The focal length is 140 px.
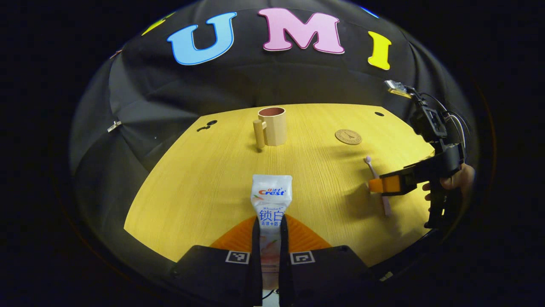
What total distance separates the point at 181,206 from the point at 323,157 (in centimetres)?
37.2

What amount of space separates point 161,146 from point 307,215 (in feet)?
2.78

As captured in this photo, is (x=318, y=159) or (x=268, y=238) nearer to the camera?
(x=268, y=238)

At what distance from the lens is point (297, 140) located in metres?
0.40

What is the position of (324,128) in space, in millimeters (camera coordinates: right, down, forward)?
(186, -114, 446)

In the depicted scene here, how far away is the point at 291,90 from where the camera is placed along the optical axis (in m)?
0.57

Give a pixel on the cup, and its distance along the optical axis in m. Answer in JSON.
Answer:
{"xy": [272, 126], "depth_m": 0.349}

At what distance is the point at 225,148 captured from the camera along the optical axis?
405 mm

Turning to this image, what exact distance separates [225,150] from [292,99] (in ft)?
1.43

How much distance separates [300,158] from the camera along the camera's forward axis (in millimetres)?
337

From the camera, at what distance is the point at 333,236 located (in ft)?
0.57

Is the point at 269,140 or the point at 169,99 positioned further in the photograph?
the point at 169,99

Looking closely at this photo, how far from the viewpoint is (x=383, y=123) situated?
17.44 inches

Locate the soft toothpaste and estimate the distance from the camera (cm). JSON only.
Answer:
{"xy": [271, 198], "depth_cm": 13.0}

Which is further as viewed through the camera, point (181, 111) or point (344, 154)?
point (181, 111)

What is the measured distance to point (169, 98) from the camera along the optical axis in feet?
1.67

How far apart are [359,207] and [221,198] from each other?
281 mm

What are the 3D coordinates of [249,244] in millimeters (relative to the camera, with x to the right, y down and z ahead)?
(-16, 70, 76)

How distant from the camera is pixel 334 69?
447 millimetres
